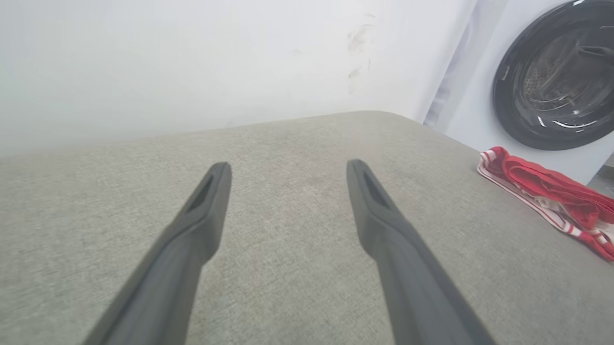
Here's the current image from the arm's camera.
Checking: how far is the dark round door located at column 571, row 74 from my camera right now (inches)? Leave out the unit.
35
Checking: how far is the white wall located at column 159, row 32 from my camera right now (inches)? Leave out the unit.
17
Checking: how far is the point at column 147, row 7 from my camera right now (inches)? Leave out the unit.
16
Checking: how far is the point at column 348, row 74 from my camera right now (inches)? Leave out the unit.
29
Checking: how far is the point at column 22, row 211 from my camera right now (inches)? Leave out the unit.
8
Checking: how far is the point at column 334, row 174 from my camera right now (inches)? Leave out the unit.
13
